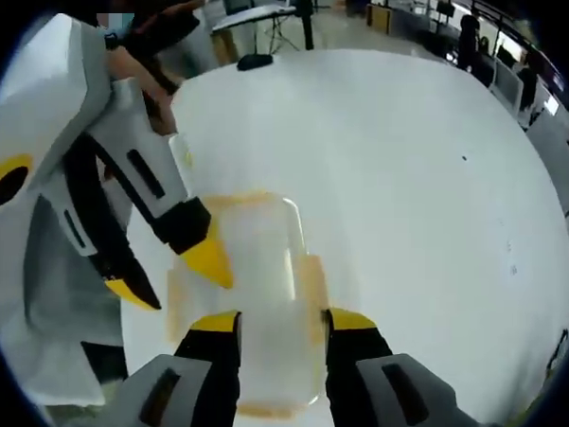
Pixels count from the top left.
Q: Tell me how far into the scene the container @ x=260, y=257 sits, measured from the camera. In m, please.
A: 0.214 m
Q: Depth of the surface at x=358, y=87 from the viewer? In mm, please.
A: 339 mm
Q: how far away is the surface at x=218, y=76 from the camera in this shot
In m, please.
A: 0.454 m
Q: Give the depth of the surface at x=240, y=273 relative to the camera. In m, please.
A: 0.209 m
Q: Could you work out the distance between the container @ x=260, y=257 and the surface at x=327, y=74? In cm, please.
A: 42.5 cm
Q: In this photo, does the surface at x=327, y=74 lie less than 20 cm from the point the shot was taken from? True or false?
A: false
